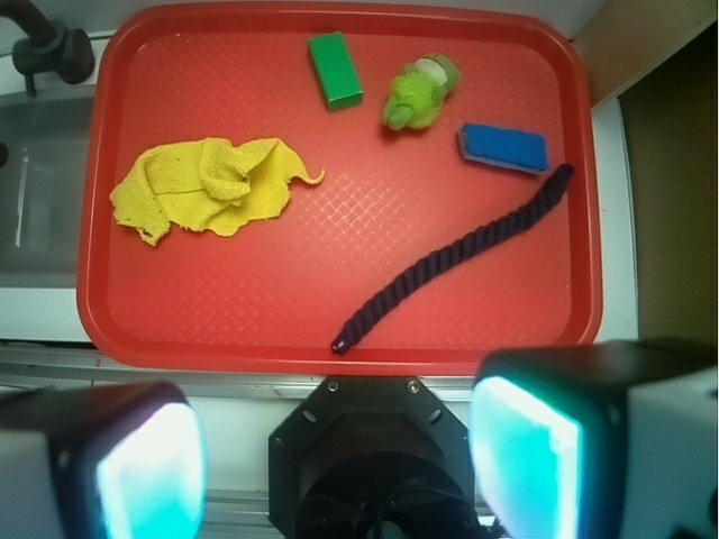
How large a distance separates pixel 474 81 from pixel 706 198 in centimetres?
19.9

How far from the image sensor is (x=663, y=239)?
11.07 inches

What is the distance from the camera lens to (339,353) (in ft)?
0.923

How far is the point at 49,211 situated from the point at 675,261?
1.666ft

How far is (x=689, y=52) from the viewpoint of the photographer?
236 mm

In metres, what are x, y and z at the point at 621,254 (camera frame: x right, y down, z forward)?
(0.243, -0.018, 0.307)

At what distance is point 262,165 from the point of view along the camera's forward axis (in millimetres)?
284

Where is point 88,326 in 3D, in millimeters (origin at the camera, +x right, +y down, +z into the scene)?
(-193, 39, 272)

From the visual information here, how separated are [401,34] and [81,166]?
29.2cm

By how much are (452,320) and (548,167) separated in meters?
0.147

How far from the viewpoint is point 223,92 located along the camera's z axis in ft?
0.982

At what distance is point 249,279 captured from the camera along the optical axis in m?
0.288

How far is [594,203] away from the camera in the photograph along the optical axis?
285 millimetres

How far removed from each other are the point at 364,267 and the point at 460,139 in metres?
0.130

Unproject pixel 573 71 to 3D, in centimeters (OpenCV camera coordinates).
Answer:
(19.6, -17.2, 29.5)

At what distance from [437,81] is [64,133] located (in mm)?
309

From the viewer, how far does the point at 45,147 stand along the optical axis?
0.965ft

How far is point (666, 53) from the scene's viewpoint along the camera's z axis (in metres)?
0.220
